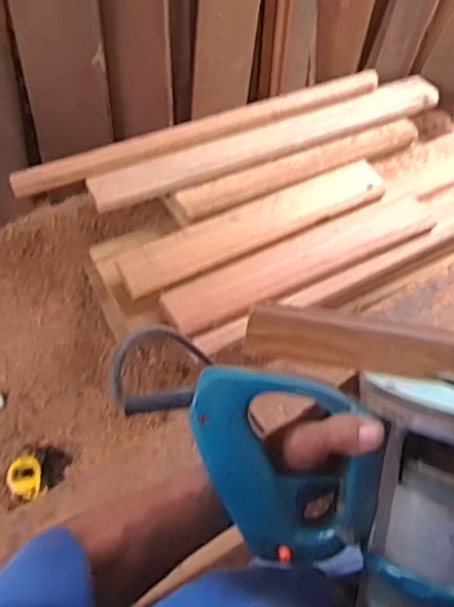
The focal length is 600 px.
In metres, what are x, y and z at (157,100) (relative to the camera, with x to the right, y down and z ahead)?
(-0.128, -0.382, 1.114)

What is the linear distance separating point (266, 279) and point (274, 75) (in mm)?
453

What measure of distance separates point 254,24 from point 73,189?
482 mm

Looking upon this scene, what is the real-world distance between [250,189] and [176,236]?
0.171 metres

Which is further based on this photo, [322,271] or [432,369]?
[322,271]

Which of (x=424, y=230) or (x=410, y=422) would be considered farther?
(x=424, y=230)

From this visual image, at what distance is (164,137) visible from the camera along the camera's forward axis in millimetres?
1075

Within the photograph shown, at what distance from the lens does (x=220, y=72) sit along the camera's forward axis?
1.119 m

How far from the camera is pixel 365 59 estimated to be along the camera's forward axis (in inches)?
48.79

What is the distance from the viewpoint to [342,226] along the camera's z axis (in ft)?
3.487

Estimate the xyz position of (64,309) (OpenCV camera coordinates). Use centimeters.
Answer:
(-29.2, 0.6, 114.5)

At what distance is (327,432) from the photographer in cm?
42.1

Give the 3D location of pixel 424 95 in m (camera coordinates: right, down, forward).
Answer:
(0.409, -0.429, 1.174)

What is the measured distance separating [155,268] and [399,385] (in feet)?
2.023

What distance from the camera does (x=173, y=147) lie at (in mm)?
1071

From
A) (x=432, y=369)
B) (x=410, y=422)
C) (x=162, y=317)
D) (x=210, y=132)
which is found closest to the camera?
(x=410, y=422)

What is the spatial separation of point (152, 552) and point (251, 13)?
36.38 inches

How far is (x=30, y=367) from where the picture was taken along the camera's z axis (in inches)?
43.58

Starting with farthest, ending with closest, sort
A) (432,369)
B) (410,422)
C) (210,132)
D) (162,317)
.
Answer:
(210,132) > (162,317) > (432,369) > (410,422)

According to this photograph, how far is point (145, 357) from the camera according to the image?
110.2 cm

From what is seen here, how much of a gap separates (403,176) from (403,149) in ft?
0.177

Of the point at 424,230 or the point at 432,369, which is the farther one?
the point at 424,230

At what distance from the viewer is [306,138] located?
113.6cm
